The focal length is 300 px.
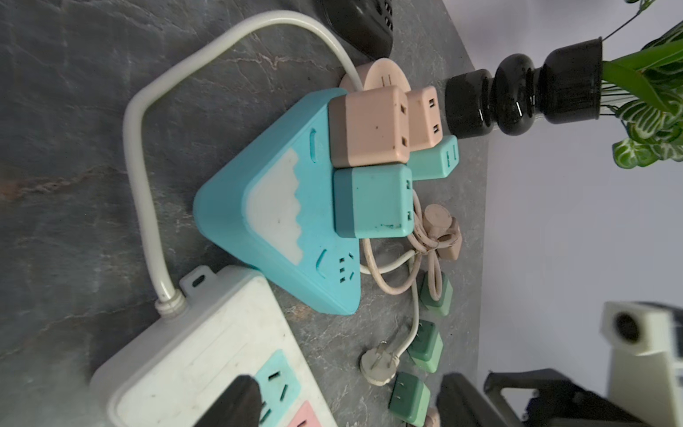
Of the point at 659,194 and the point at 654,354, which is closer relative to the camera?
the point at 654,354

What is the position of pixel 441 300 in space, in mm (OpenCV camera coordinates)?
(124, 102, 369)

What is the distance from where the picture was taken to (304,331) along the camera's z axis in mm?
220

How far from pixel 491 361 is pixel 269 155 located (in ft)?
2.227

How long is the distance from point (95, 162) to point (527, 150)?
0.731m

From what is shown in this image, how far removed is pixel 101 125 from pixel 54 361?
0.091 metres

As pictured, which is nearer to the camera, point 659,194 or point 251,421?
point 251,421

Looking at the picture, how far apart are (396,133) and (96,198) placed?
0.474 feet

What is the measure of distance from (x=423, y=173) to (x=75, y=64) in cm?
20.2

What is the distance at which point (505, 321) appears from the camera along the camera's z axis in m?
0.622

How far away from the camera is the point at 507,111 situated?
16.00 inches

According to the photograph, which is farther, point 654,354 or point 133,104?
point 654,354

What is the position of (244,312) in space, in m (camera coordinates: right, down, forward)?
(-0.048, 0.046, 0.147)

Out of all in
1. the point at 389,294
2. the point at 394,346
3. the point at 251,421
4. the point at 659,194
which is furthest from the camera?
the point at 659,194

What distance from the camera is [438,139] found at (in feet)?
0.702

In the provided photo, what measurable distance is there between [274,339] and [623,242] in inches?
26.68

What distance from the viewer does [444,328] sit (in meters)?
0.447

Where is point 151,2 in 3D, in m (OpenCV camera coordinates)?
(-0.090, -0.094, 0.145)

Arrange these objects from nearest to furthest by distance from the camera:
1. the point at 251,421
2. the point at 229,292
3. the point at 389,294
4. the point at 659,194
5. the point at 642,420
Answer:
1. the point at 251,421
2. the point at 229,292
3. the point at 642,420
4. the point at 389,294
5. the point at 659,194

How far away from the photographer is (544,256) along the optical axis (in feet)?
1.981

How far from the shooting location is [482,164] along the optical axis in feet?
2.052

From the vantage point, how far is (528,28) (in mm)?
507

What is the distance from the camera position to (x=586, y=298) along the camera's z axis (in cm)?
56.2
